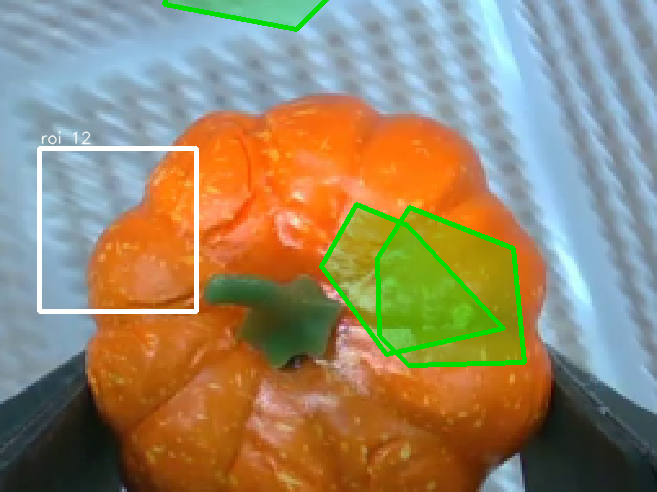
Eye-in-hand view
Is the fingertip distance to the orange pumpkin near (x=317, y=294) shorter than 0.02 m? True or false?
false
